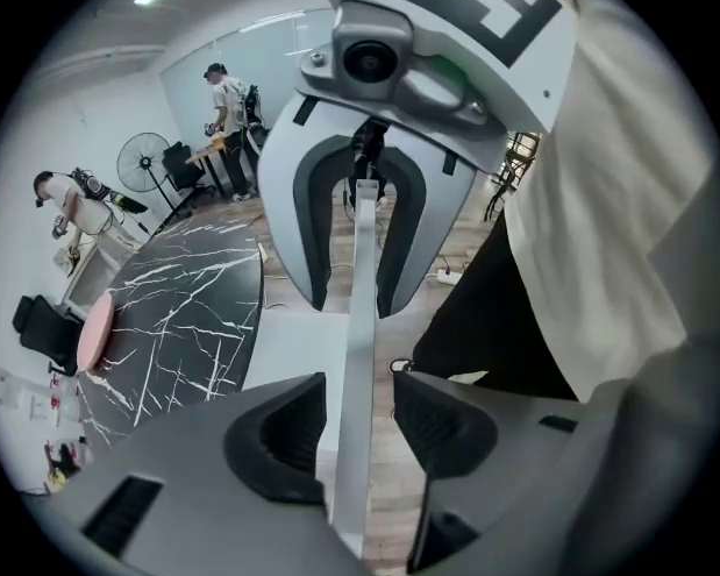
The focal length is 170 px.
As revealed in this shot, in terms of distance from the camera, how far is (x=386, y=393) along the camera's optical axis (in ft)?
2.610

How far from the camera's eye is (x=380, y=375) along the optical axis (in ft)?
2.794

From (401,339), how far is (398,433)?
0.487 metres

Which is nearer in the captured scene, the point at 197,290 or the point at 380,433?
the point at 197,290

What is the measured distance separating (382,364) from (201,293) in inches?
33.06

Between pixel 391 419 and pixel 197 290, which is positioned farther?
pixel 391 419

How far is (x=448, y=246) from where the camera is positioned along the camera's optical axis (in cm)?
134.0

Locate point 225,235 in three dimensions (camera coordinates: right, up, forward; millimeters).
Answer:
(-342, 134, 371)

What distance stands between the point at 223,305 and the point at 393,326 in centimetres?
87.2

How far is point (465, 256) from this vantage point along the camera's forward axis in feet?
4.181

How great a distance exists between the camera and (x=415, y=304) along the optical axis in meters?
1.059

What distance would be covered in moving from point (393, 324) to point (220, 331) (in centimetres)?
88.4

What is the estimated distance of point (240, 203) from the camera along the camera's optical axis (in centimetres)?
189.9

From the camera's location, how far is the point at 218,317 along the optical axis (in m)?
0.251

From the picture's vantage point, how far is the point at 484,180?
7.356ft

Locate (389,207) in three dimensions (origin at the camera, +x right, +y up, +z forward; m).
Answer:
(0.291, 0.805, 1.656)

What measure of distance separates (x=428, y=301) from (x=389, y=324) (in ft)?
0.973

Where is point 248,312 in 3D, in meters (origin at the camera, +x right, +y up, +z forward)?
(-0.183, -0.040, 0.258)

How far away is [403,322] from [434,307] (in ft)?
0.749

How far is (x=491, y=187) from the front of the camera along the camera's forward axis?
2118 mm
